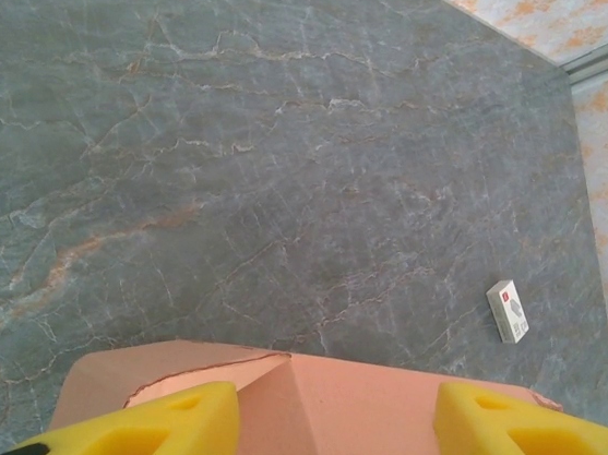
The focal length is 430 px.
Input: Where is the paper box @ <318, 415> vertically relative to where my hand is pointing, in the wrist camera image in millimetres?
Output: 26 millimetres down
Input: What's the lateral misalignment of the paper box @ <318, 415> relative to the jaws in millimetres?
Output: 5 millimetres left
